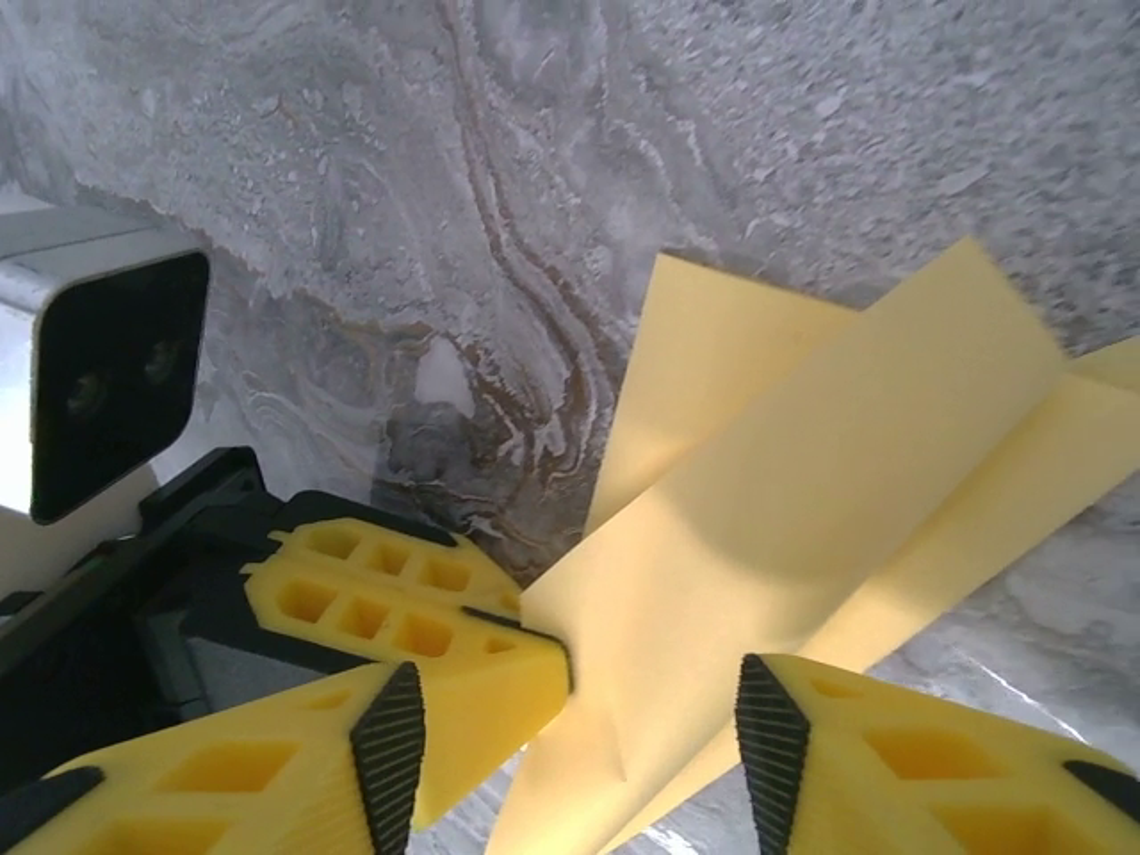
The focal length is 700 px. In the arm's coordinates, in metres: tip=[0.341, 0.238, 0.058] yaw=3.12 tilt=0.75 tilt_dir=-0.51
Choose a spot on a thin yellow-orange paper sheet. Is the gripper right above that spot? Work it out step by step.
Thin yellow-orange paper sheet: at (802, 440)
Spot straight below the gripper: (697, 619)
Offset right in the image ≈ 0.016 m
Offset up in the image ≈ 0.031 m
Image right, in the arm's axes = (cos(yaw), sin(yaw)) = (cos(3.12), sin(3.12)) = (-1.000, 0.022)
Image up, in the arm's axes = (-sin(yaw), cos(yaw)) = (-0.022, -1.000)
Move = offset right × image right + offset up × image up = 0.016 × (-1.000, 0.022) + 0.031 × (-0.022, -1.000) = (-0.017, -0.031) m
New position = tip + move = (0.341, 0.238) + (-0.017, -0.031) = (0.324, 0.207) m
Length of the move = √((-0.017)² + (-0.031)²) = 0.035 m
Lined up (within 0.02 m)? 0.035 ≥ 0.02, so no
